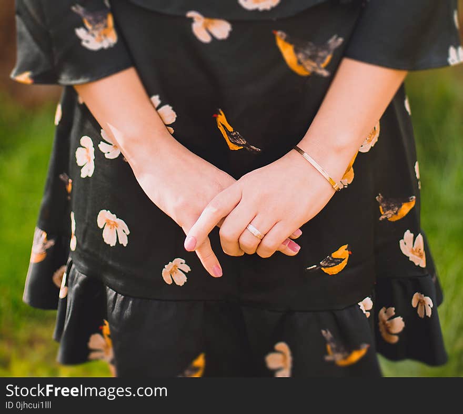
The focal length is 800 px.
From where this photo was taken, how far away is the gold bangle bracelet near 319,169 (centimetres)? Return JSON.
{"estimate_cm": 80.4}
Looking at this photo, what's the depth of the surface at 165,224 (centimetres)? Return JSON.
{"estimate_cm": 87.3}
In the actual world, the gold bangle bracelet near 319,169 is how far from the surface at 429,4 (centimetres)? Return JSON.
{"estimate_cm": 19.4}
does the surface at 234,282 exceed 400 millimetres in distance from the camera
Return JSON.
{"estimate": true}
